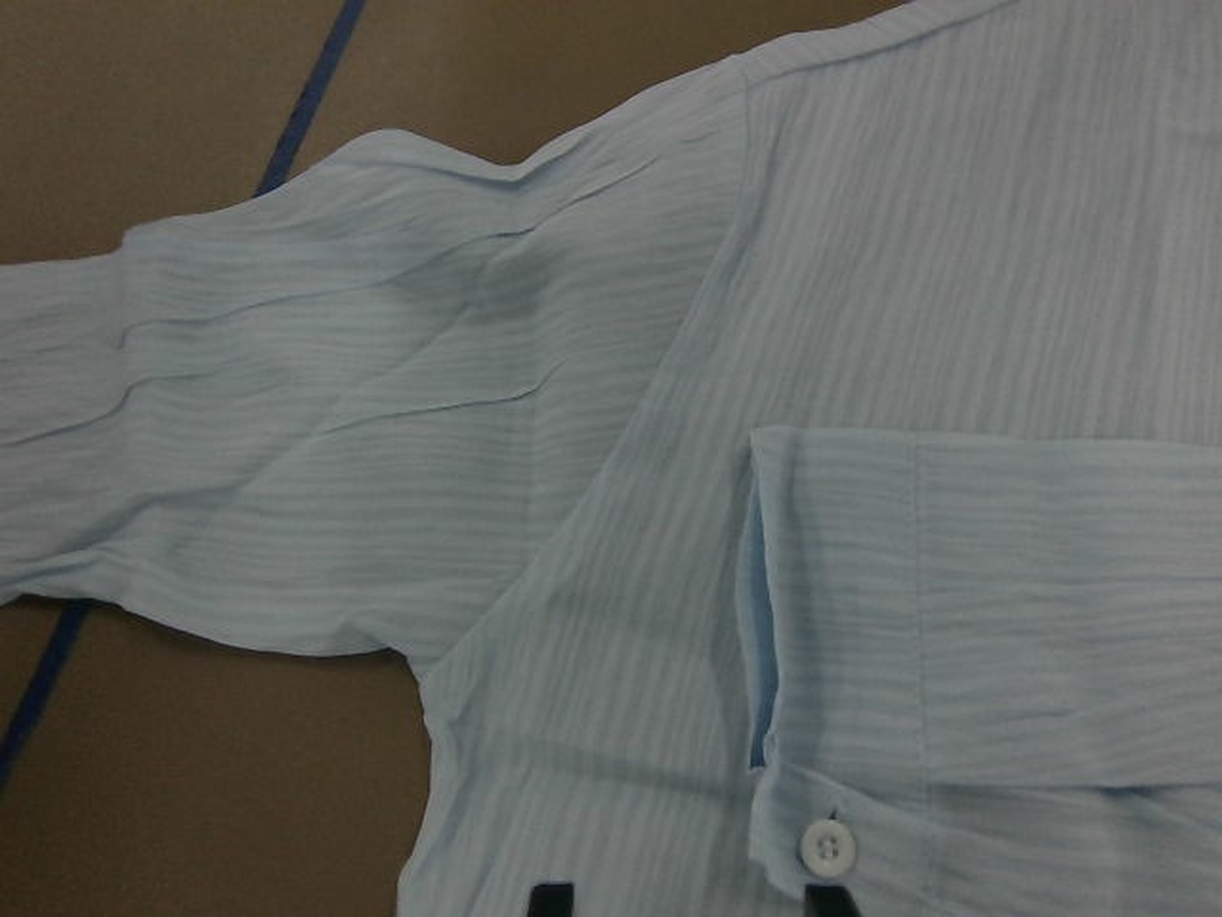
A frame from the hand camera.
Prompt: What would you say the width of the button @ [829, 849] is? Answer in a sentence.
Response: The button @ [829, 849] has a width of 1.2 centimeters.

